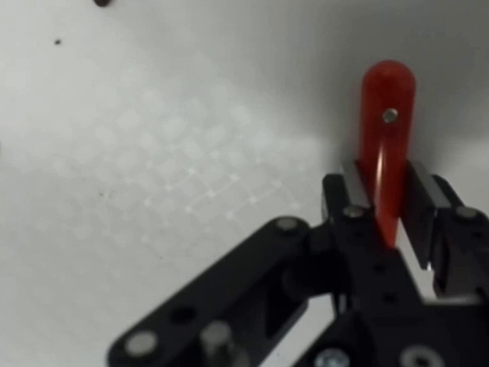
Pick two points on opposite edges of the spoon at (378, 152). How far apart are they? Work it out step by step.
Real size ~ 1.6 cm
Endpoints: (359, 151), (406, 154)
Size in pixels = sqrt((406 - 359)**2 + (154 - 151)**2) = 47 px
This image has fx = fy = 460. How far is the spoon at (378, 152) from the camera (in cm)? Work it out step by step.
Distance = focal length * real size / size in pixels = 460 * 1.6 / 47 = 15.7 cm
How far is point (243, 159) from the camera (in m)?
0.173
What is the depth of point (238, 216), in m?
0.181
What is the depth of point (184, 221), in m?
0.181
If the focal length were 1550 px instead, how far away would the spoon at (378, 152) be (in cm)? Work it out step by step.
Distance = focal length * real size / size in pixels = 1550 * 1.6 / 47 = 52.8 cm
